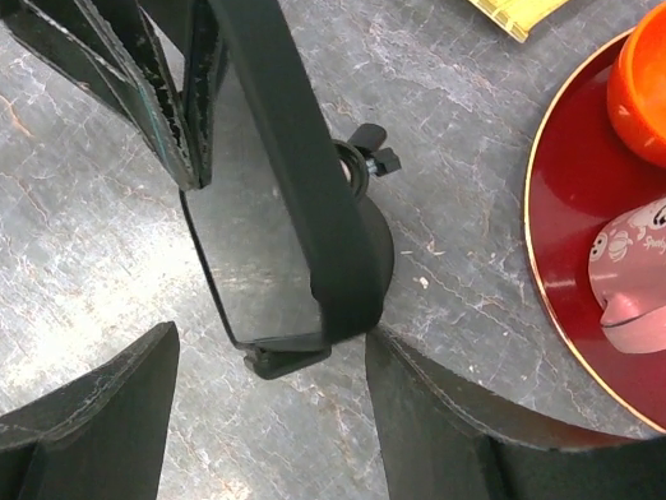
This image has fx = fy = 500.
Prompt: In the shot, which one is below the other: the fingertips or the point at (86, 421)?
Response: The point at (86, 421)

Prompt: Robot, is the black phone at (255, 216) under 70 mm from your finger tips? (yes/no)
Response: Yes

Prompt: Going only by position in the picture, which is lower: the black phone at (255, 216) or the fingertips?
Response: The fingertips

